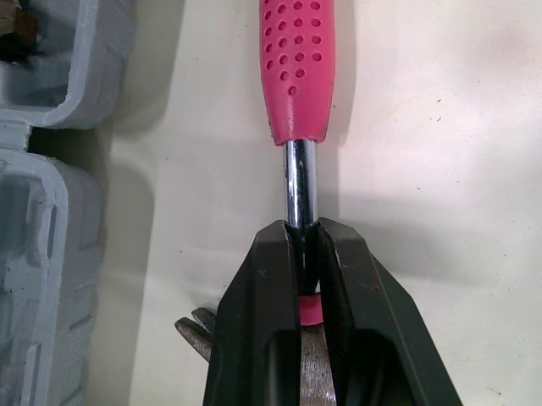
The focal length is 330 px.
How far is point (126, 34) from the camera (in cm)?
10.9
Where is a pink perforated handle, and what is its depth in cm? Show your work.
Location: (296, 27)
Edges: (262, 72), (334, 72)
Span in the image = 334 - 262 = 72 px
Physical span ≈ 2.0 cm
Distance = focal length × physical span / span in the image = 330 × 2.0 / 72 = 9.2 cm
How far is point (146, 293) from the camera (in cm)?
12.0
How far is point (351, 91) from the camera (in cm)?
10.0
